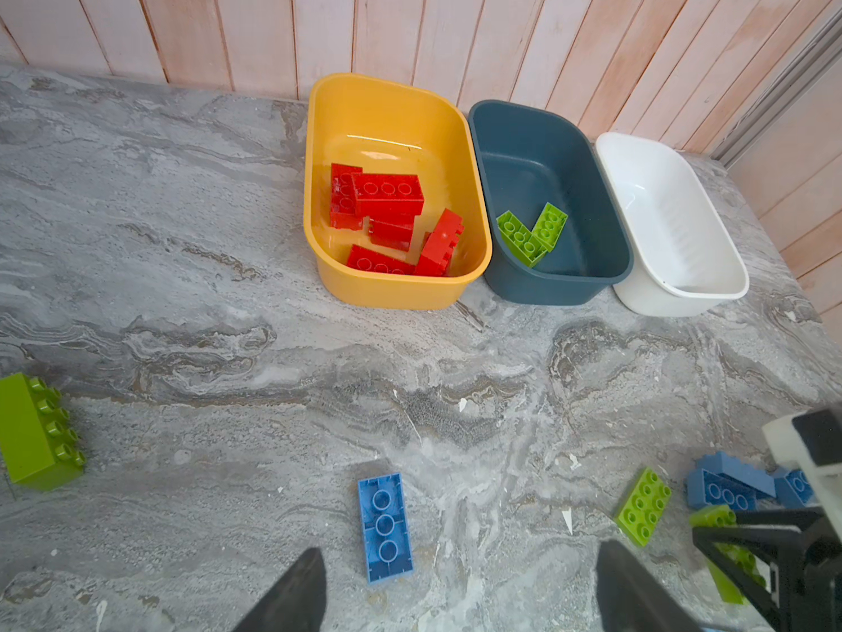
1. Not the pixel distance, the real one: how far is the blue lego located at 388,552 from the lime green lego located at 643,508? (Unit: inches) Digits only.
9.0
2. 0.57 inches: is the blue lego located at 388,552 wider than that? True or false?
true
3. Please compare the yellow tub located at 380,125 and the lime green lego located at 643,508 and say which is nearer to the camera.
lime green lego
